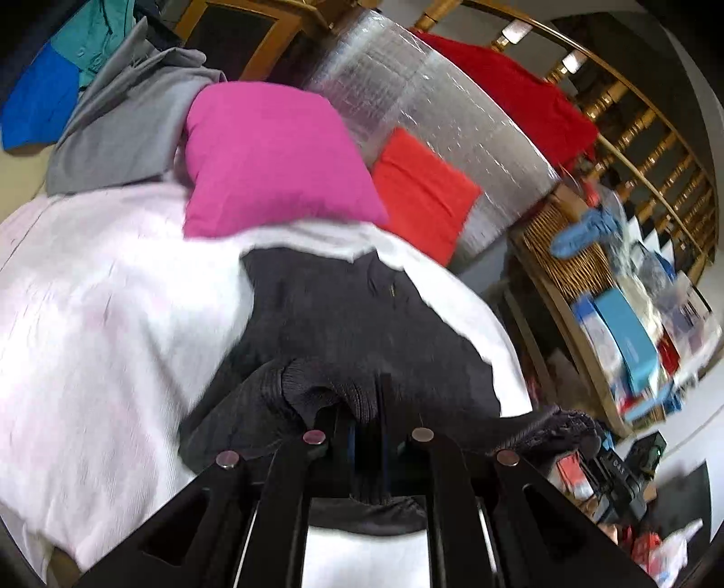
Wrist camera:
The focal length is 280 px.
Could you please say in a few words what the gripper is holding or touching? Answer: A dark grey-black garment
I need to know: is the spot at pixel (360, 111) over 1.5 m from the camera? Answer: no
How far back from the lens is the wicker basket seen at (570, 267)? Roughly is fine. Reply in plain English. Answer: 0.69 m.
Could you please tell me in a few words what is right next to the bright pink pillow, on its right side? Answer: An orange-red pillow
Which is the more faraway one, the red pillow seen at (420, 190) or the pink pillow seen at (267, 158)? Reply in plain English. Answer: Farther: the red pillow
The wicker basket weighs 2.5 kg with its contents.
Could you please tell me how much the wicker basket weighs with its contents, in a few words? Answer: 2.5 kg
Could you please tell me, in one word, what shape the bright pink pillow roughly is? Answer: Square
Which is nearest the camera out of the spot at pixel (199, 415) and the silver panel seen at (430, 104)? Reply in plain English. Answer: The spot at pixel (199, 415), I think.
